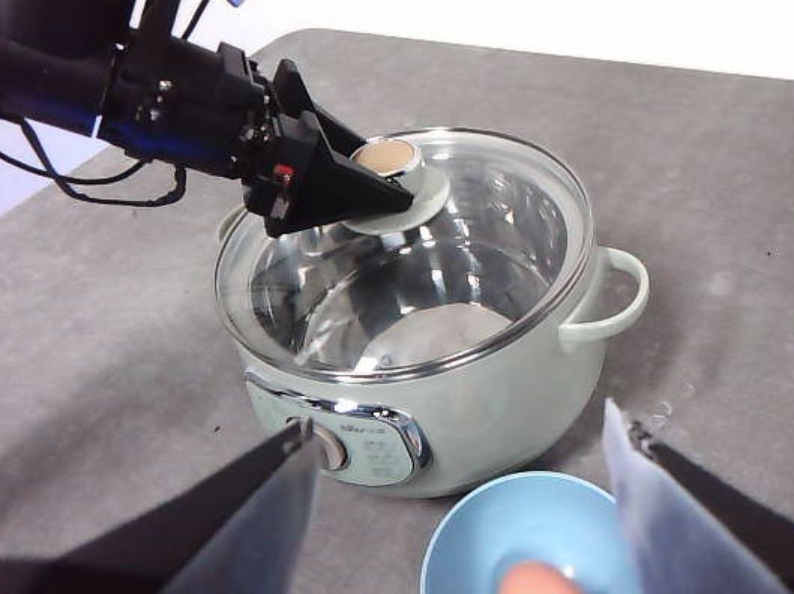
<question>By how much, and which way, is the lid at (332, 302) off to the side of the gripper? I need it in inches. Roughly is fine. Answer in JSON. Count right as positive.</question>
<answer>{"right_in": -4}</answer>
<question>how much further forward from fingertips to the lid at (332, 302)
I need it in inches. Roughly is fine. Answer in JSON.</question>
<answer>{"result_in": 14}</answer>
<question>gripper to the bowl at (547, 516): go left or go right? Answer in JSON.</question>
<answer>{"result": "right"}</answer>
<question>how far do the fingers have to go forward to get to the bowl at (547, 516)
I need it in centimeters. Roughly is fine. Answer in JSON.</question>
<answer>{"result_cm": 21}</answer>
